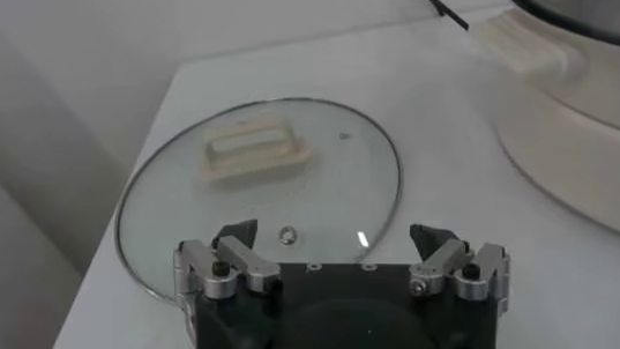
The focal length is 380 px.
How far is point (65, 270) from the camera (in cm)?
68.3
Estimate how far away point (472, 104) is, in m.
0.439
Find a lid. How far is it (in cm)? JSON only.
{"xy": [288, 163], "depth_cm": 35.7}
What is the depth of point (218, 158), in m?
0.362
